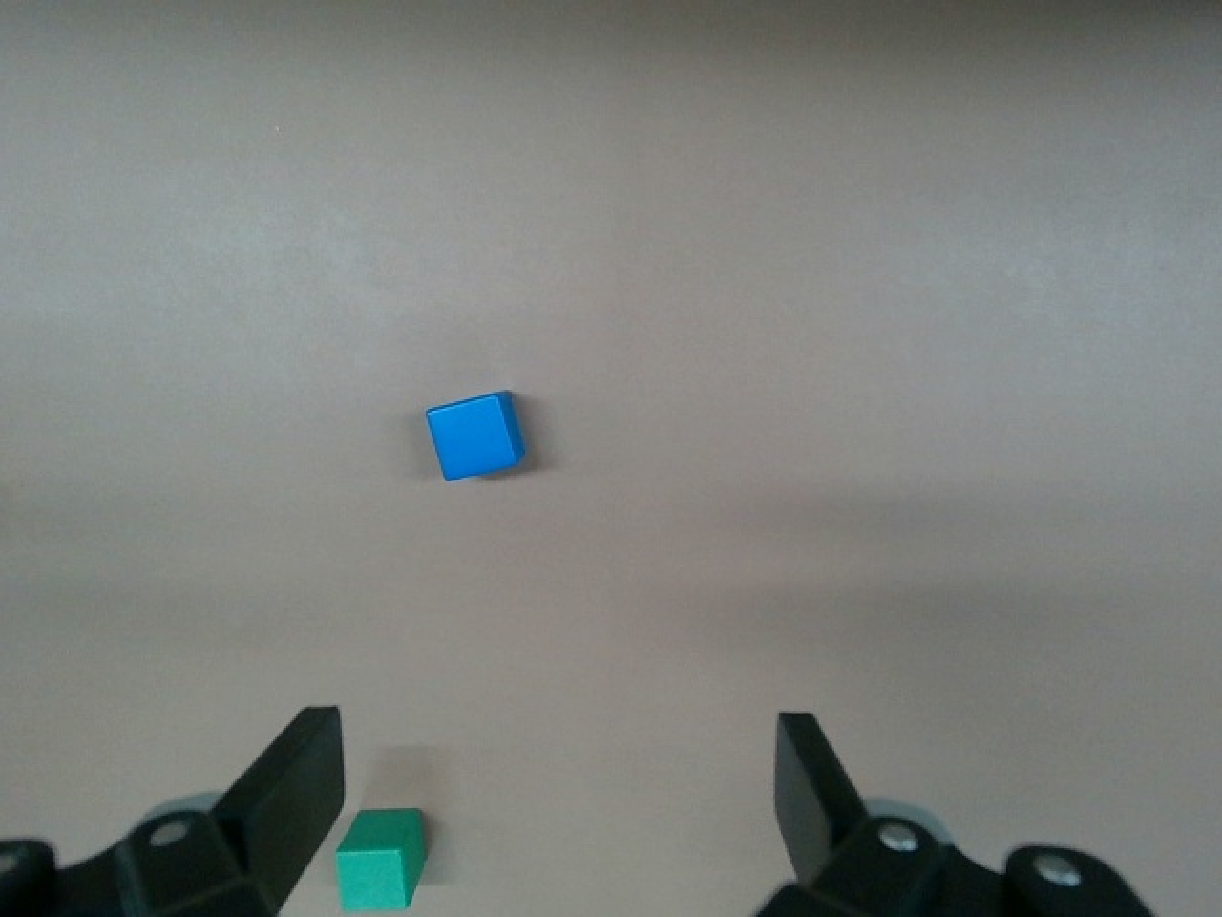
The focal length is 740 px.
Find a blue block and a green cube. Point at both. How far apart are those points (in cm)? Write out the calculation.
Blue block: at (474, 436), depth ≈ 48.4 cm
Green cube: at (379, 856), depth ≈ 52.9 cm
Gap across the image ≈ 31.2 cm
Depth gap = 52.9 - 48.4 = 4.5 cm
Straight-line distance = √(gap across the image² + depth gap²) = √(31.2² + 4.5²) = 31.5 cm
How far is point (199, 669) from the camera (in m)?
0.557
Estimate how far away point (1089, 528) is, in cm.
54.2
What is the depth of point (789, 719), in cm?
15.0
